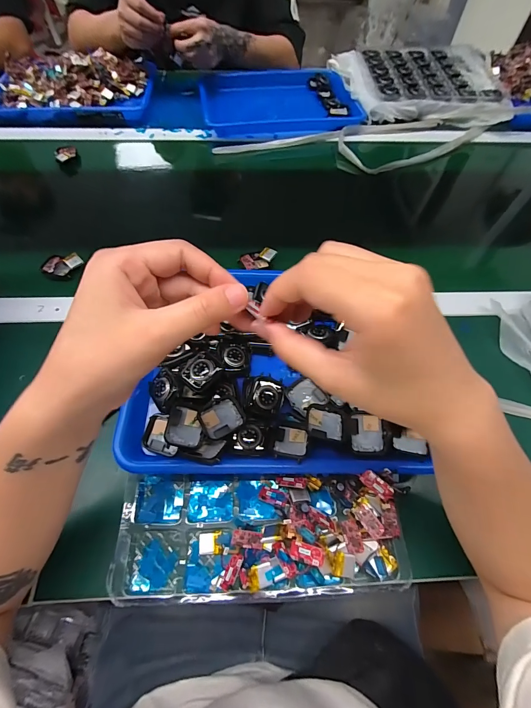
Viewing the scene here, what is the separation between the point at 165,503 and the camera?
1.017 ft

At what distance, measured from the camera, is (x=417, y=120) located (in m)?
0.68

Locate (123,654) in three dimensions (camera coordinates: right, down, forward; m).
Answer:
(-0.172, 0.365, 0.388)

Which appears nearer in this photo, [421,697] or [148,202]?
[421,697]

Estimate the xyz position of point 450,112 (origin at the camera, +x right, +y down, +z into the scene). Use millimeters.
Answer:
(383, -499, 661)

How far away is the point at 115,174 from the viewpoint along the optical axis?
1.44m

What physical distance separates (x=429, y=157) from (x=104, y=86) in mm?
691

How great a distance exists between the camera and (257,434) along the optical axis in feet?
1.04

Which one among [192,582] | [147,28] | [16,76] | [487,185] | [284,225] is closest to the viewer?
[192,582]

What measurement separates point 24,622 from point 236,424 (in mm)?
731

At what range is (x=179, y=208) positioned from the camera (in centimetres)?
164.4

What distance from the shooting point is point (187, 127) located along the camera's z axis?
66.1cm

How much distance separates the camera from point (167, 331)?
0.510 ft

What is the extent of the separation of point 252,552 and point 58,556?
0.18 metres

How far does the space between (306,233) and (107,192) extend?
113.8cm

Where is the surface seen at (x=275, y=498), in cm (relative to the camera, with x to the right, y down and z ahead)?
(1.0, 13.8, 30.6)

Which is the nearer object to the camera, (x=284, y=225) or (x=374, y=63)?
(x=374, y=63)

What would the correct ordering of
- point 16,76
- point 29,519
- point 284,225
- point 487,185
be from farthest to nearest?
point 284,225, point 487,185, point 16,76, point 29,519

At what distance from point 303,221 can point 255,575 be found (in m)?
2.00

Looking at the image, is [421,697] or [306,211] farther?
[306,211]

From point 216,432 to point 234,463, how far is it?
3.4 centimetres

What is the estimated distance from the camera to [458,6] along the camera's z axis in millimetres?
1483

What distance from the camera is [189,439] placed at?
30.6cm
